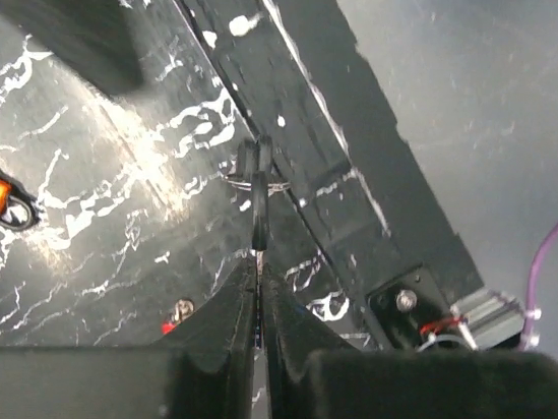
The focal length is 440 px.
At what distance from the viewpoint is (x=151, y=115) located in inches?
15.49

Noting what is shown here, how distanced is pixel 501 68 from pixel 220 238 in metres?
0.307

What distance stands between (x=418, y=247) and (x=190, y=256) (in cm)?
22.2

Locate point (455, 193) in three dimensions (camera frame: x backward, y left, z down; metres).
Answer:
(-0.431, -0.171, -0.015)

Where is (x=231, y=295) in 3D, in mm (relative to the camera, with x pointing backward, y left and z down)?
(-108, 12, 21)

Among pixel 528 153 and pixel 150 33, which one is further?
pixel 528 153

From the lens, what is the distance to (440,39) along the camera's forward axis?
0.407 m

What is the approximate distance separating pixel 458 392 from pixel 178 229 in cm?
39.4

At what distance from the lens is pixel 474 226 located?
43.8 centimetres

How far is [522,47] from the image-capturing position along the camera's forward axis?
416 millimetres

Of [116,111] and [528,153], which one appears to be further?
[528,153]

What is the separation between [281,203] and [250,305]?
12.24 inches

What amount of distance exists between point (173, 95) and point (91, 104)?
7.3 centimetres

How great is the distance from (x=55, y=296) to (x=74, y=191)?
104 millimetres

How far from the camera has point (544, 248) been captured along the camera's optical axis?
0.448 metres

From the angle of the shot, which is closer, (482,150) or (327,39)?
(327,39)

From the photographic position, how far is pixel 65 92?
0.383 metres

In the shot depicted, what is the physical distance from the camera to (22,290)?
406mm

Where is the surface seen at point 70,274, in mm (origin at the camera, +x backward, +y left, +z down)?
(-408, 198, 61)

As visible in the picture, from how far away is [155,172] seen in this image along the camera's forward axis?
15.80 inches

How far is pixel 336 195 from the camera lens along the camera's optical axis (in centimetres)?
42.1
